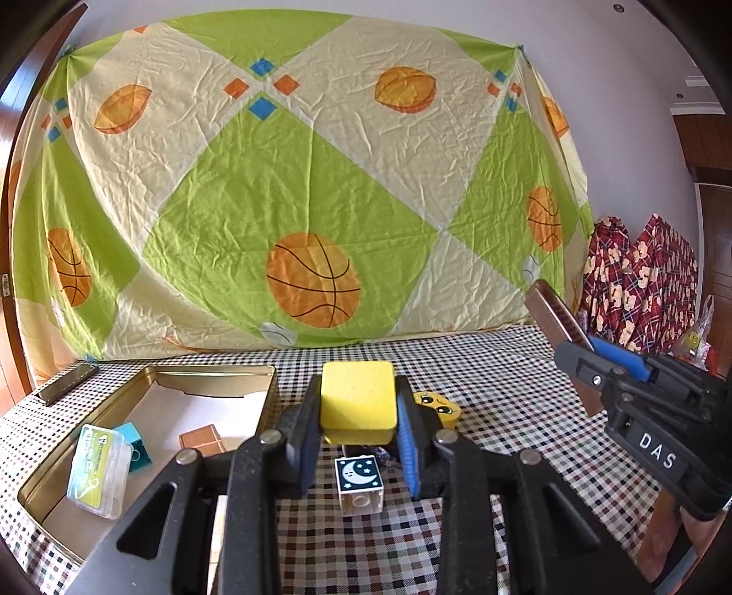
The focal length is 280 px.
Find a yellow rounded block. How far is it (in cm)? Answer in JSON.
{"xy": [357, 391], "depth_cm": 10.4}
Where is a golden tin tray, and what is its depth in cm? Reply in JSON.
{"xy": [126, 395], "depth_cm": 24.0}
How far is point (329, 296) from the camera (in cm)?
45.6
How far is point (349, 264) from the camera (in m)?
0.454
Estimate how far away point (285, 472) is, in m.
0.068
